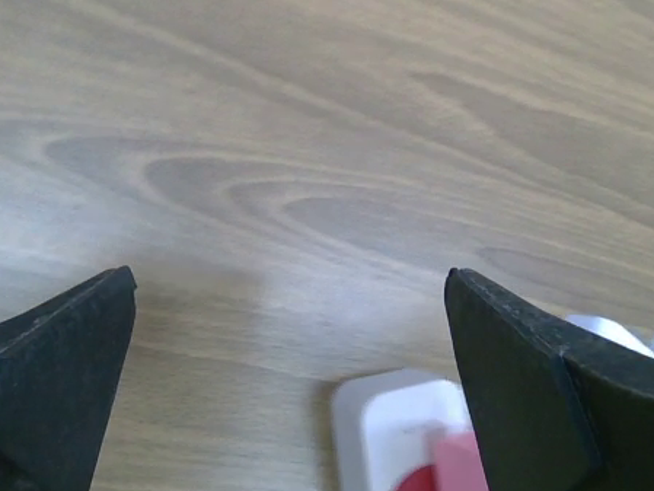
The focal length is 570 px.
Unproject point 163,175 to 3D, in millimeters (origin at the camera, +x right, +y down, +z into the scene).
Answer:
(-63, -27, 216)

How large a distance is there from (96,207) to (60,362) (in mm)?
111

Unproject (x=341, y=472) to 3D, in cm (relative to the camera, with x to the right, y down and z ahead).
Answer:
(0.6, 9.0, 23.0)

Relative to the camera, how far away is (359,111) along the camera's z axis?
249 millimetres

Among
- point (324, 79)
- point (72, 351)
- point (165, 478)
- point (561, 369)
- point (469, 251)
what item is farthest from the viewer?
point (469, 251)

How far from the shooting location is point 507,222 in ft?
0.898

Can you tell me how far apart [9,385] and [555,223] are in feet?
0.843

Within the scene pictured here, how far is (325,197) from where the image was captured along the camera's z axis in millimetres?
240

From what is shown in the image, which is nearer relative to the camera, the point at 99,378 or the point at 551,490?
the point at 551,490

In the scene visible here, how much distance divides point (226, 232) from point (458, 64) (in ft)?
0.454

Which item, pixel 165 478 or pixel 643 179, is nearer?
pixel 165 478

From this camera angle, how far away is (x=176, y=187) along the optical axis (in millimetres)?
218

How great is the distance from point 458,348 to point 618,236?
0.198m

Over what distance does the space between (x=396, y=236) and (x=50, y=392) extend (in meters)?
0.172

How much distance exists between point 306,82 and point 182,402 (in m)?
0.139

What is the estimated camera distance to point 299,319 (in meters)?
0.233

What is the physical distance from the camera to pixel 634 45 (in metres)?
0.315

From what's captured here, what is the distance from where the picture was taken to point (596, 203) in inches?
11.65

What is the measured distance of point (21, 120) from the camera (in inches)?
7.83

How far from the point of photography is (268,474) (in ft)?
0.735

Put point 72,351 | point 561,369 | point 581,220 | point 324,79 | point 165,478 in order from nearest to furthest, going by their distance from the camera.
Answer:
point 561,369, point 72,351, point 165,478, point 324,79, point 581,220

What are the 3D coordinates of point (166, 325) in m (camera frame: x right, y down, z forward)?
(-0.060, 0.030, 0.213)

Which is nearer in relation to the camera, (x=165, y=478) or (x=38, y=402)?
(x=38, y=402)
